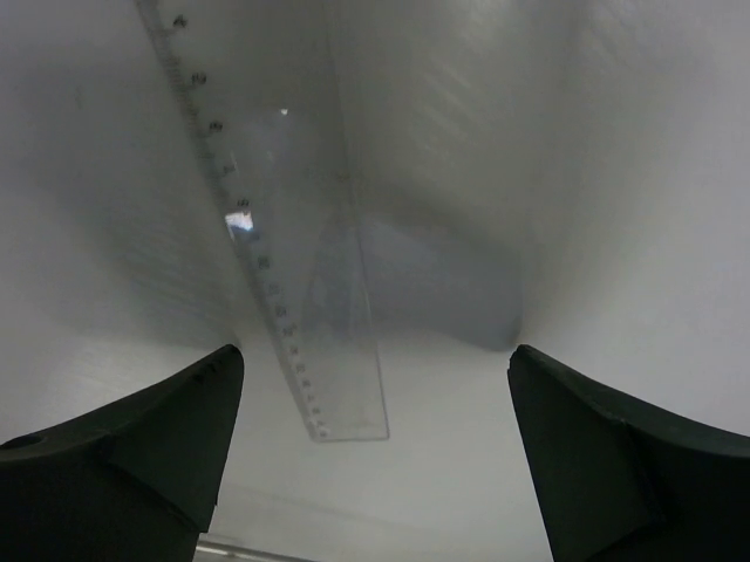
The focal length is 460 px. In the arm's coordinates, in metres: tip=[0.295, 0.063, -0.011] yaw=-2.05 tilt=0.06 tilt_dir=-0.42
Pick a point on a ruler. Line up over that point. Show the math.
Ruler: pixel (313, 305)
Where the gripper would land: (374, 344)
Error right in the image ≈ -0.018 m
Error up in the image ≈ 0.020 m
Image right, in the arm's axes = (cos(yaw), sin(yaw)) = (cos(-2.05), sin(-2.05)) = (-0.461, -0.887)
Image up, in the arm's axes = (-sin(yaw), cos(yaw)) = (0.887, -0.461)
Move = error right × image right + error up × image up = -0.018 × (-0.461, -0.887) + 0.020 × (0.887, -0.461) = (0.026, 0.007) m
Target = tip + move = (0.295, 0.063) + (0.026, 0.007) = (0.321, 0.070) m
Length of the move = √(0.026² + 0.007²) = 0.027 m
Lined up to begin with (within 0.02 m)? 0.027 ≥ 0.02, so no
